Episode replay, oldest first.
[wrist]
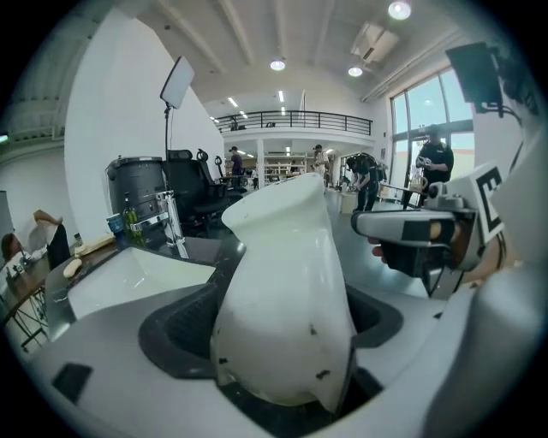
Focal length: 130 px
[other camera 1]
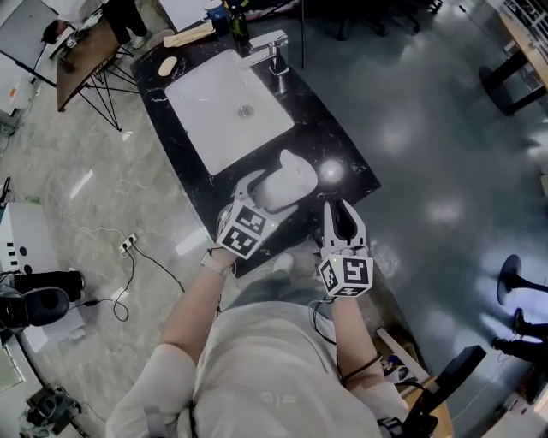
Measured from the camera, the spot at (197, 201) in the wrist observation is 1.51 m away.
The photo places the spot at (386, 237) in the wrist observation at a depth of 0.11 m.
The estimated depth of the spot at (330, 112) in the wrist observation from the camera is 4.52 m.
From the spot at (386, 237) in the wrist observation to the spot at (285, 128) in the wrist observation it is 6.08 m.
